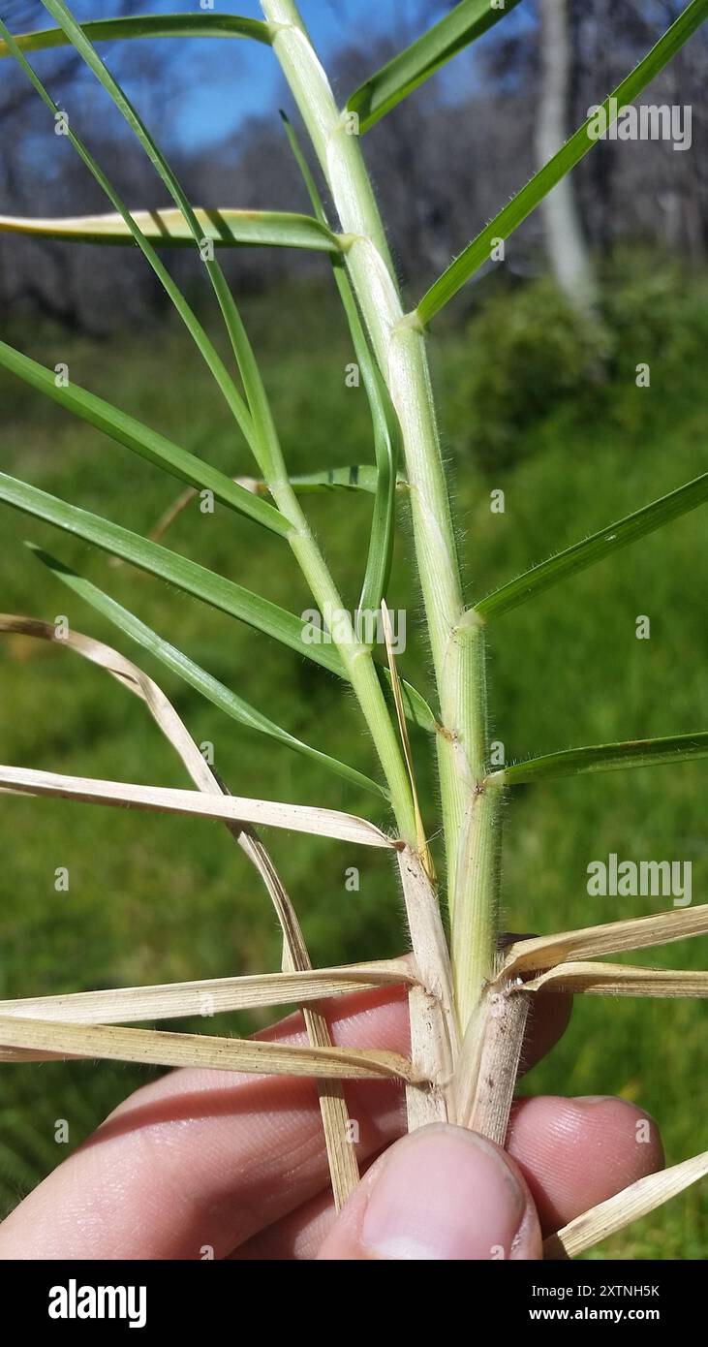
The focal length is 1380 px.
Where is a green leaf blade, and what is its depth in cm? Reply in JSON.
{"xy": [194, 673], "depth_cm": 14.0}
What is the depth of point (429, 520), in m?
0.136
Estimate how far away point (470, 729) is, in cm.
13.4
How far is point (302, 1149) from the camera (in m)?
0.169
